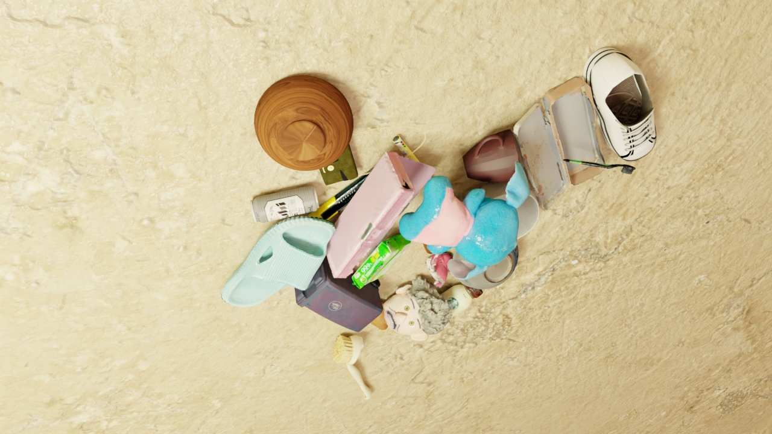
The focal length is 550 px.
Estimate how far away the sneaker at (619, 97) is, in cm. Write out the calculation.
Edges: (604, 47), (643, 157)
Physical size parallel to the image plane ≈ 19.8 cm
Size in the image = √((643 - 604)² + (157 - 47)²) = 117 px
Distance = focal length × physical size / size in the image = 550 × 19.8 / 117 = 93.1 cm
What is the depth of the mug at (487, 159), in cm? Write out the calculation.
Edges: (463, 156), (518, 156)
Physical size parallel to the image plane ≈ 9.3 cm
Size in the image = 518 - 463 = 55 px
Distance = focal length × physical size / size in the image = 550 × 9.3 / 55 = 93.0 cm
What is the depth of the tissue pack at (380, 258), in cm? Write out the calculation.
Edges: (402, 236), (357, 287)
Physical size parallel to the image plane ≈ 12.7 cm
Size in the image = √((402 - 357)² + (287 - 236)²) = 68 px
Distance = focal length × physical size / size in the image = 550 × 12.7 / 68 = 102.7 cm
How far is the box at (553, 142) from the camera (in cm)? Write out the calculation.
Edges: (549, 90), (592, 178)
Physical size parallel to the image plane ≈ 17.3 cm
Size in the image = √((592 - 549)² + (178 - 90)²) = 98 px
Distance = focal length × physical size / size in the image = 550 × 17.3 / 98 = 97.1 cm
